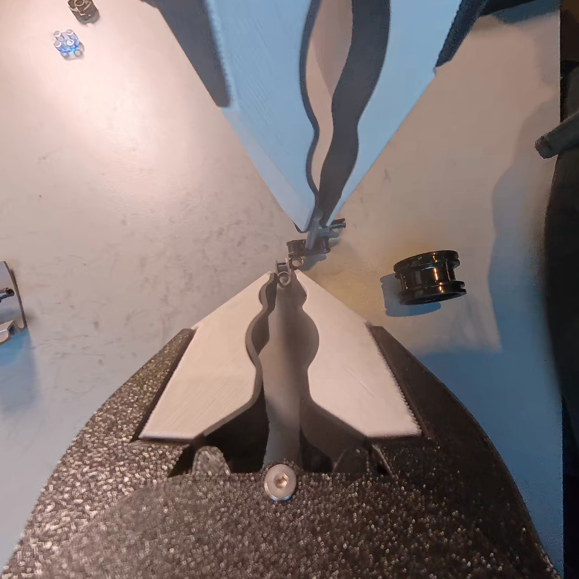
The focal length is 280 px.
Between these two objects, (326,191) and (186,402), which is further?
(326,191)

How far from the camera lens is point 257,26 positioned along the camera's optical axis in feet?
0.206

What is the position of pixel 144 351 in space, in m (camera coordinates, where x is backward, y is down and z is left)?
(-0.151, 0.034, 0.078)

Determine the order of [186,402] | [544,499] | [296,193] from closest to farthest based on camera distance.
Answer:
[186,402] → [296,193] → [544,499]

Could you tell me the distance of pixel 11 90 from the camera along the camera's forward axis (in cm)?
18.7

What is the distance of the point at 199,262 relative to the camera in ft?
0.532

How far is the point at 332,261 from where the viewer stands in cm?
16.3

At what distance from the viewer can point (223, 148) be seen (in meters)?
0.179

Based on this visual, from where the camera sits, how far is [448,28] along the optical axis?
0.245 feet

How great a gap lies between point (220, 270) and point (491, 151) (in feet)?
0.594

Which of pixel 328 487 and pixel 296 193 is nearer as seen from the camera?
pixel 328 487

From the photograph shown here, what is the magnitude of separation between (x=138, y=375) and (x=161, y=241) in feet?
0.350

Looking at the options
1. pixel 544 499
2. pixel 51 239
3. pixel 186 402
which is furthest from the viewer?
pixel 51 239

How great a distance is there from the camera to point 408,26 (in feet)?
0.235

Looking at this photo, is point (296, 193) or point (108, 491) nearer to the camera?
point (108, 491)

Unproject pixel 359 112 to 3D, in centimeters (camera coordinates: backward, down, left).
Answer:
(-8.6, -5.2, -2.1)

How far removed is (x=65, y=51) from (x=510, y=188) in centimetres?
29.5

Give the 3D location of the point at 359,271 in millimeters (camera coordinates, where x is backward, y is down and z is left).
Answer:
(-161, -10, -40)

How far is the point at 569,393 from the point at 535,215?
3.96 inches

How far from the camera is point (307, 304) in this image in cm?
10.8

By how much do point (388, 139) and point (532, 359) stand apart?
5.60 inches

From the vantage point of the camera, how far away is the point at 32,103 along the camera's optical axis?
0.185 m

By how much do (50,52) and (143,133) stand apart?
9.0cm
